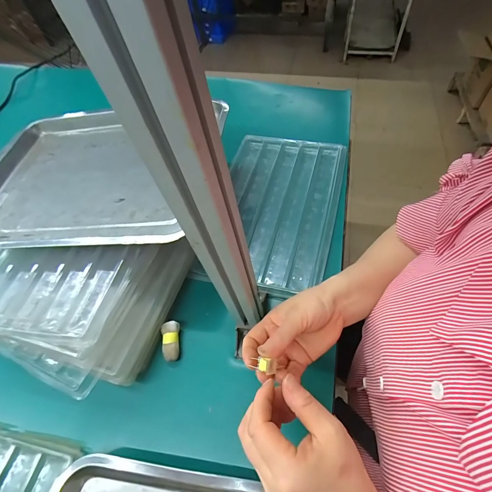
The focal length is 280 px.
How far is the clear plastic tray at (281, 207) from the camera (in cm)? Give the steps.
Edges: (283, 138), (283, 298)
True size ≈ 28.3 cm
Size in the image = 298 − 138 = 160 px
Distance = focal length × true size / size in the image = 280 × 28.3 / 160 = 49.5 cm
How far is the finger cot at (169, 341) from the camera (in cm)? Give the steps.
Edges: (170, 320), (170, 361)
True size ≈ 5.6 cm
Size in the image = 361 − 320 = 41 px
Distance = focal length × true size / size in the image = 280 × 5.6 / 41 = 38.2 cm
